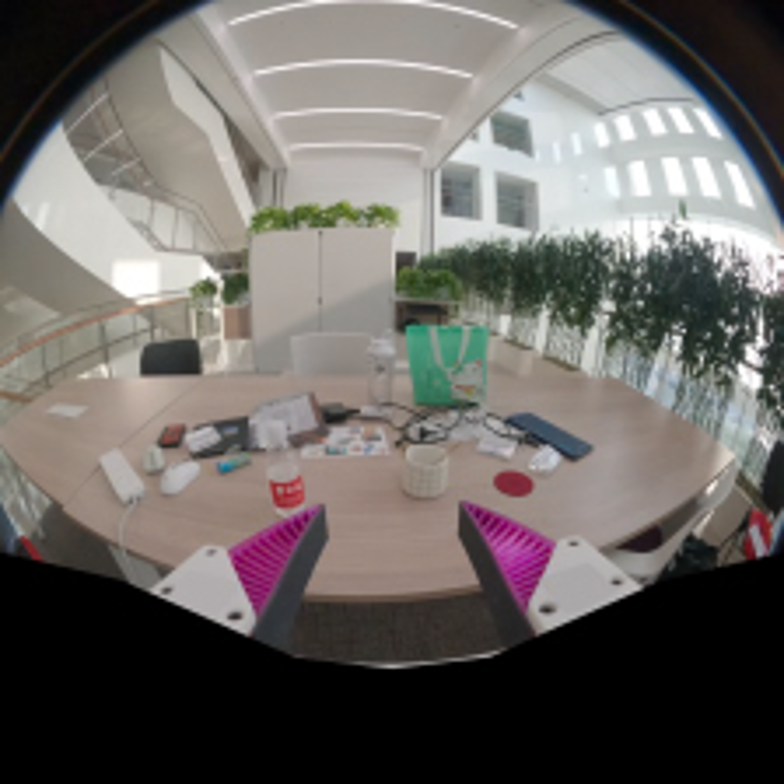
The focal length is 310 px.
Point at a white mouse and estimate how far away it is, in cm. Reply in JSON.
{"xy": [176, 477], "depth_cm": 48.4}
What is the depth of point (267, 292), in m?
2.859
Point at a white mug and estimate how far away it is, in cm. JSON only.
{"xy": [425, 470], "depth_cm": 52.9}
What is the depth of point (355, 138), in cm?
534.1
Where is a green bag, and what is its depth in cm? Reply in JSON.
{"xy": [446, 362], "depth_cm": 91.0}
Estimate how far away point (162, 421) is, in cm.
75.9
